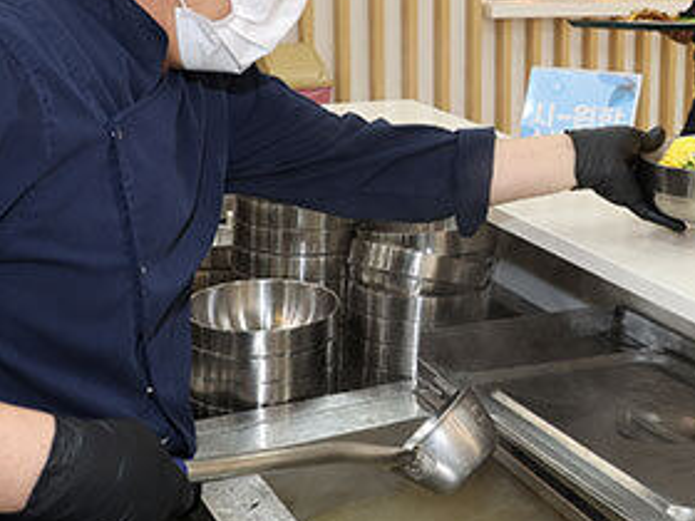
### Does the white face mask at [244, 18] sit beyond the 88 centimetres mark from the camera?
Yes

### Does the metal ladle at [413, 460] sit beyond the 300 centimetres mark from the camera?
No

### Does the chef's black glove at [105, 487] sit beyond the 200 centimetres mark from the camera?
No

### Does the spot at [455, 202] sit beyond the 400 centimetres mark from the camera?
No

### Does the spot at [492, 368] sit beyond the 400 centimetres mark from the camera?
No

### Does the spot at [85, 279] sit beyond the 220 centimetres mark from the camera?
No

